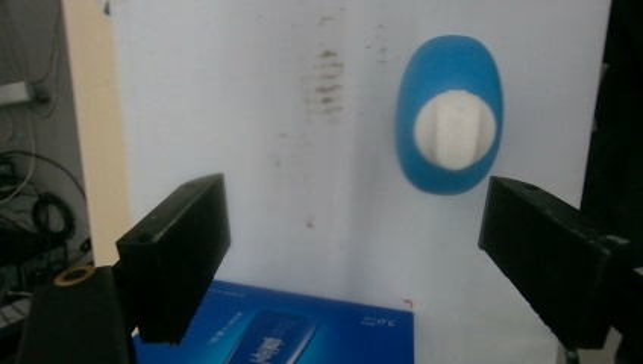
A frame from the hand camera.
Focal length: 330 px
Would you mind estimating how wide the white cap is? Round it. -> 3 cm
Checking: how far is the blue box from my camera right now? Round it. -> 32 cm
